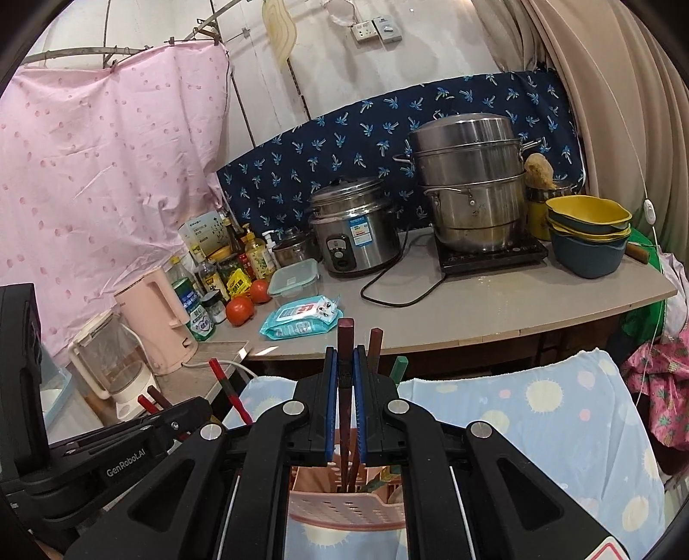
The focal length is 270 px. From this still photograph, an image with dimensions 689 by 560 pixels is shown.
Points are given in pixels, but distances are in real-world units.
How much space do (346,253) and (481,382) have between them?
1.589 ft

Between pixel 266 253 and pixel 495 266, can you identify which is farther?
pixel 266 253

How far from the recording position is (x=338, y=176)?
0.92 metres

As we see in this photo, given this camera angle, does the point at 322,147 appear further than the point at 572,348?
Yes

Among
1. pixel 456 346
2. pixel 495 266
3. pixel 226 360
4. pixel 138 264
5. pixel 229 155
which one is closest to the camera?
pixel 456 346

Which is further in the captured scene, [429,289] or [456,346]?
[429,289]

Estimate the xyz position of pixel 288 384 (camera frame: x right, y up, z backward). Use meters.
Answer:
(-0.112, -0.182, -0.484)

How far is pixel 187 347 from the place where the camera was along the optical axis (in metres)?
0.58

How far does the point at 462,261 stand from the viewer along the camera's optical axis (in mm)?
579

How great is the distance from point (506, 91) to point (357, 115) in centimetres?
54.7

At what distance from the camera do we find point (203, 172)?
0.90 m

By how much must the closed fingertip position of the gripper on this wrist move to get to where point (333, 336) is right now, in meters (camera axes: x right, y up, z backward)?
(-0.027, -0.060, -0.421)

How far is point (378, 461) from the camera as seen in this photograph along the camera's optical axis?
61mm

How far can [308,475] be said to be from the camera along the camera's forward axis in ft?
0.69

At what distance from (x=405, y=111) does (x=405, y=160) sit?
283 mm

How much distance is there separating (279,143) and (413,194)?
21.34 inches

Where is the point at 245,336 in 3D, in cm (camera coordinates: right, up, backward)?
(-26.5, -12.4, -66.3)

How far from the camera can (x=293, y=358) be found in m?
0.54

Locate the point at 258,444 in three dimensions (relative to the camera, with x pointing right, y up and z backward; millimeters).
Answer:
(-23, -40, -58)

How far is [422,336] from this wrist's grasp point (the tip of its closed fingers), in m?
0.37

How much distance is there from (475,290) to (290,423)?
552 mm

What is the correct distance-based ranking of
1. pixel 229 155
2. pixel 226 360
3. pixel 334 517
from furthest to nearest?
pixel 229 155 > pixel 226 360 > pixel 334 517

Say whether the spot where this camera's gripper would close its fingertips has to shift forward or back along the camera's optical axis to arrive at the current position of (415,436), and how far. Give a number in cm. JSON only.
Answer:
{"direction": "back", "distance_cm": 6.8}

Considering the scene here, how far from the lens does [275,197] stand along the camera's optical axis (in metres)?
1.03

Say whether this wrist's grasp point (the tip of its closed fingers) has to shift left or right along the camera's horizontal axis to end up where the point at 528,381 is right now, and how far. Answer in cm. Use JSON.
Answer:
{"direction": "right", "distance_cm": 27.5}

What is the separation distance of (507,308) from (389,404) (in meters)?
0.48

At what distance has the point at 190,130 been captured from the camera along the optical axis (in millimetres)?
796
